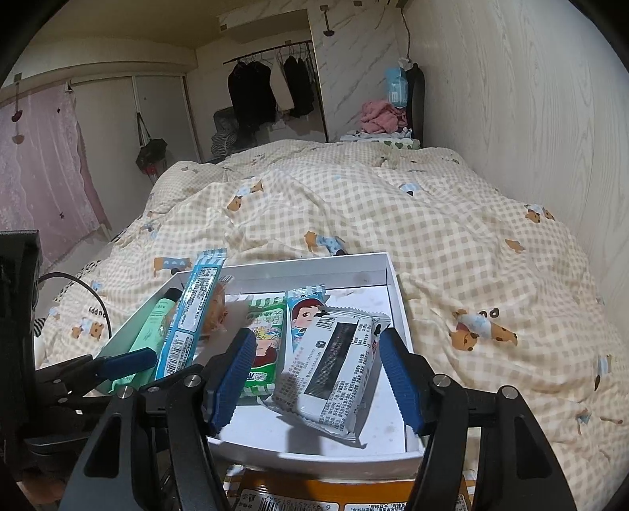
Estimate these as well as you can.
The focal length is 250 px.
Which one's nearer, the checked duvet seen at x=395, y=204 or the blue candy bar seen at x=303, y=315?
blue candy bar
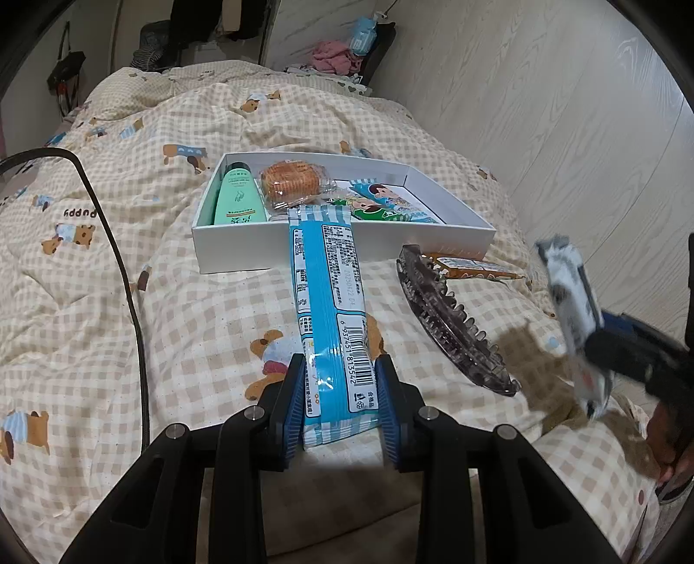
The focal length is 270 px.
Which one's nearer, the white box seen at x=243, y=252 or the green tube seen at x=239, y=195?
white box
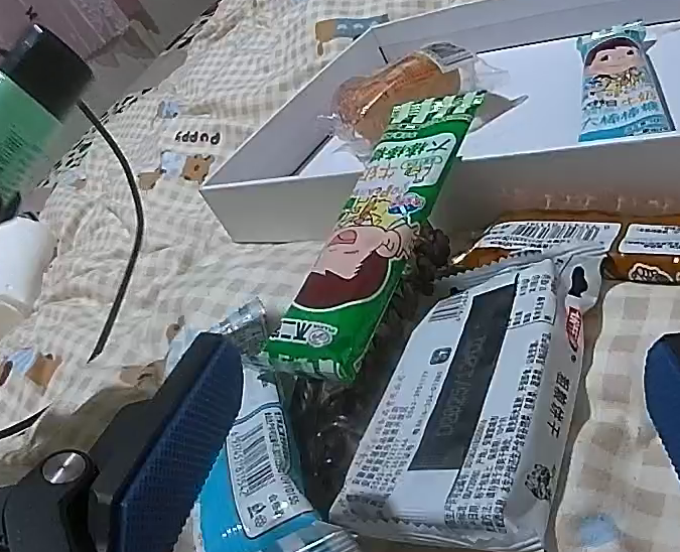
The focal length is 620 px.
Which one's nearer, the wrapped orange round snack seen at x=387, y=86 or the white snack package seen at x=488, y=403?
white snack package
